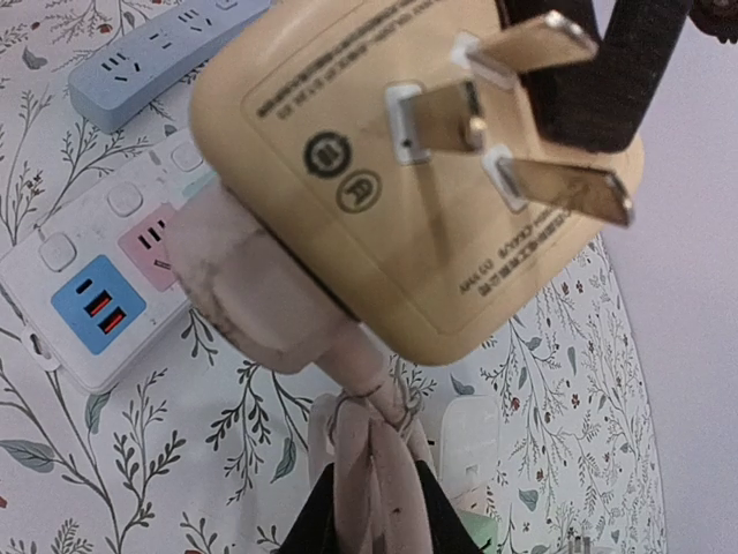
> Guess how far the spot at column 167, row 449 is from the lens.
16.5cm
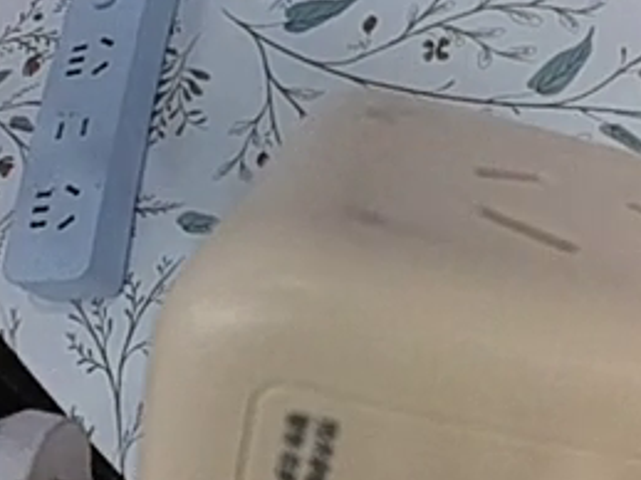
> Guess how far the spot at column 543, row 478 is from the lens.
4.8cm
